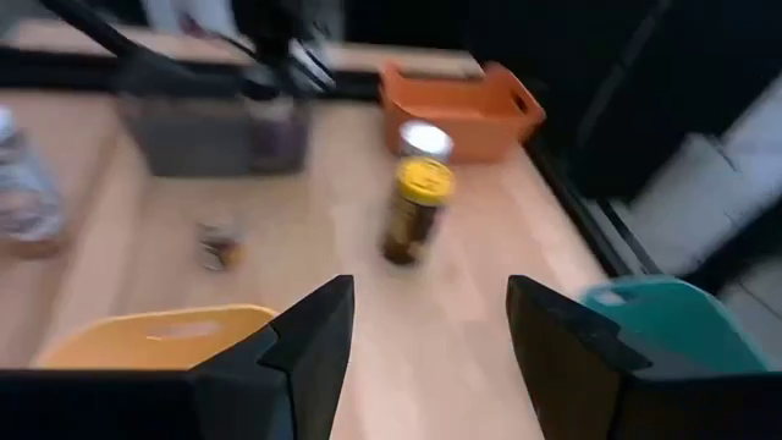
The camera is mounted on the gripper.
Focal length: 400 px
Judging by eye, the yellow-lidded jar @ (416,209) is 34.9 cm from the camera.
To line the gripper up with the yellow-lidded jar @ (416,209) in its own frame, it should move 0.8 cm right and 5.7 cm down.
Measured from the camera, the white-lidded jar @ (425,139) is 38.3 cm away.
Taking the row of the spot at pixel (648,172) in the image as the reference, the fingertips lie below it.
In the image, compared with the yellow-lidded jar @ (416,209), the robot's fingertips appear lower.
